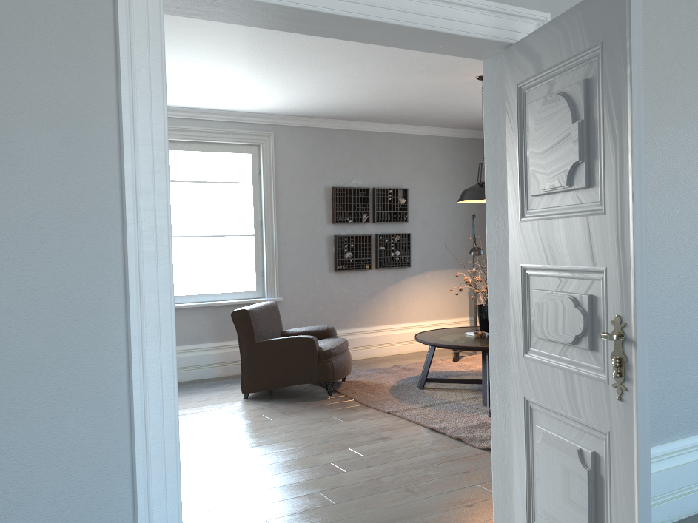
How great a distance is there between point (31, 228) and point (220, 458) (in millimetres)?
2721

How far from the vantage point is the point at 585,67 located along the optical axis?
211 cm

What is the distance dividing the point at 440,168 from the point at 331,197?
159 cm

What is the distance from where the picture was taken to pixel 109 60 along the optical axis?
183 cm

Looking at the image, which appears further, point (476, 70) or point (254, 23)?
point (476, 70)

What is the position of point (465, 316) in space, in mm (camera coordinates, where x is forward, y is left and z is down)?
(8396, -1486, 701)

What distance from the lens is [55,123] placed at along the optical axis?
1.76 m

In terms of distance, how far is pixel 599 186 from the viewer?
206 centimetres

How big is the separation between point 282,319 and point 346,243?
114 centimetres

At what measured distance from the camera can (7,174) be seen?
1.71 m

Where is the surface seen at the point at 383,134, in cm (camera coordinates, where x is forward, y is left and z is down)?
(778, -40, -151)

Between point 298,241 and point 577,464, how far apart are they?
5304 mm

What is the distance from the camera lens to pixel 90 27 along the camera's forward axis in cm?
180

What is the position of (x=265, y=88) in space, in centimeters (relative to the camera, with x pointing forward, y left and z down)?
(586, 75, -154)

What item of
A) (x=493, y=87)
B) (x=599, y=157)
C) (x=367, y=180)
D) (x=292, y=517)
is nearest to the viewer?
(x=599, y=157)

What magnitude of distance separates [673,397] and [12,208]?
2.85 m

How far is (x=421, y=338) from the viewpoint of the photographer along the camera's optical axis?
5711 millimetres

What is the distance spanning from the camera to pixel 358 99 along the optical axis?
21.0 feet

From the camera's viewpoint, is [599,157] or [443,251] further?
[443,251]

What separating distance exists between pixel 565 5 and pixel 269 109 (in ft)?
14.5

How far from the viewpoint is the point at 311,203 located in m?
7.32

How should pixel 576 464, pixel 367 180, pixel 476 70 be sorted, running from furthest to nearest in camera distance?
pixel 367 180
pixel 476 70
pixel 576 464

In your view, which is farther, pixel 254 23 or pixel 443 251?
pixel 443 251
